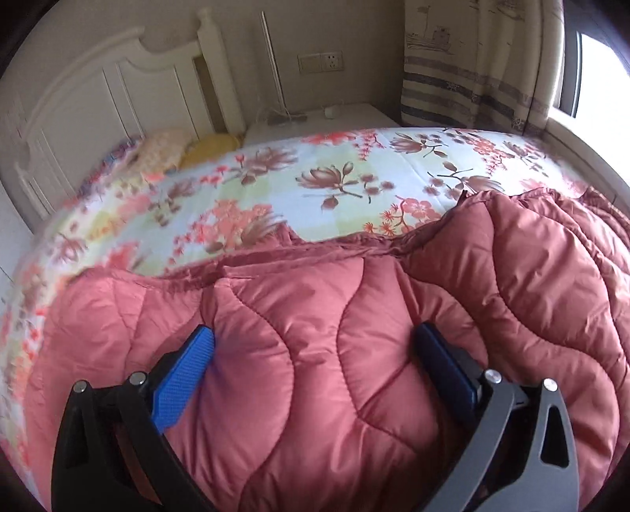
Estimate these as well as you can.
point-to-point distance the surface at 135,136–the surface at 183,379: 110.0 cm
the surface at 286,196–the surface at 460,388 distance: 21.7 cm
the surface at 255,208 distance from the surface at 194,429: 19.9 cm
the surface at 460,388 camera distance: 6.7 cm
